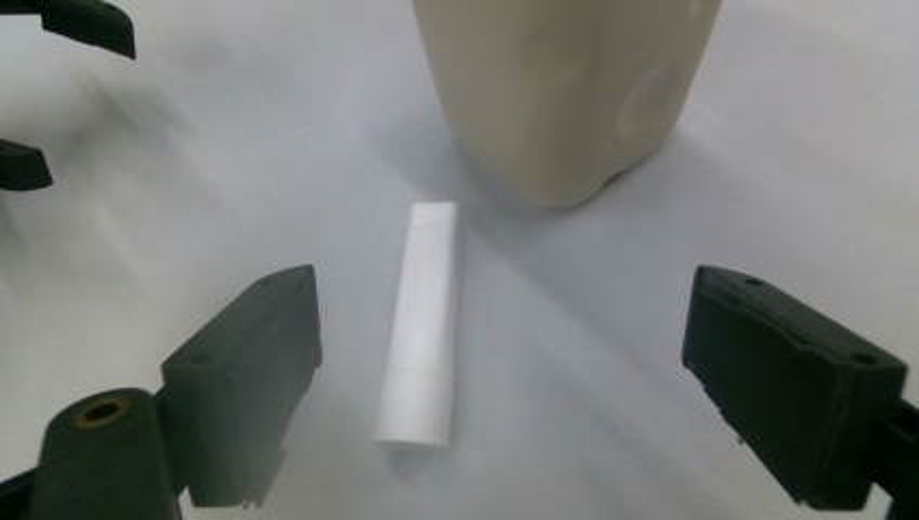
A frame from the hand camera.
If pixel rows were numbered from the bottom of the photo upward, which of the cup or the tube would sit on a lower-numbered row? the tube
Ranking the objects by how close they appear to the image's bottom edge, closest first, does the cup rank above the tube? no
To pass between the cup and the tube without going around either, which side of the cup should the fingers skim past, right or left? left
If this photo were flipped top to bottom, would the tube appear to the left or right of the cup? left
